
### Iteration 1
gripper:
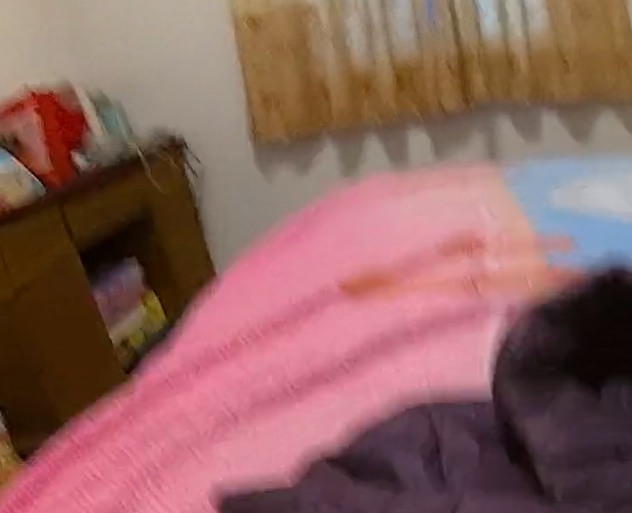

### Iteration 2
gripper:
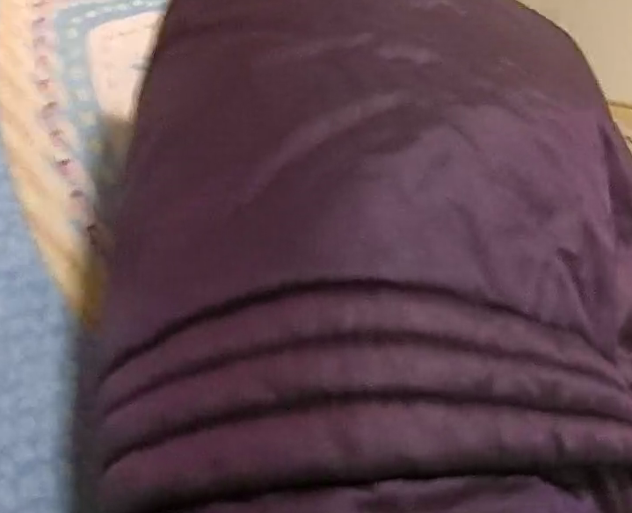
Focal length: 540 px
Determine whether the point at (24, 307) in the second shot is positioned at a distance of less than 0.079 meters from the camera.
No
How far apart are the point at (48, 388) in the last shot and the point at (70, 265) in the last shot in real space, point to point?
About 0.04 meters
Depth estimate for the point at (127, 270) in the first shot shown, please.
About 1.83 meters
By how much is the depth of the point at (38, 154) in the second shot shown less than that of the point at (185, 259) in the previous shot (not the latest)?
1.90 meters
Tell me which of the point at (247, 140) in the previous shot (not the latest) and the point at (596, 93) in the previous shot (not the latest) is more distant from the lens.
The point at (247, 140) in the previous shot (not the latest)
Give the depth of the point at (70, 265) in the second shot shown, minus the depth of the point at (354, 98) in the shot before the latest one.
-1.82 meters
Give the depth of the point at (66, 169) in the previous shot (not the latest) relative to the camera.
About 1.82 meters
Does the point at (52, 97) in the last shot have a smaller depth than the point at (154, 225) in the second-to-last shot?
Yes
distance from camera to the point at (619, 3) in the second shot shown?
About 1.72 meters
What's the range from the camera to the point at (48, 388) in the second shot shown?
About 0.11 meters
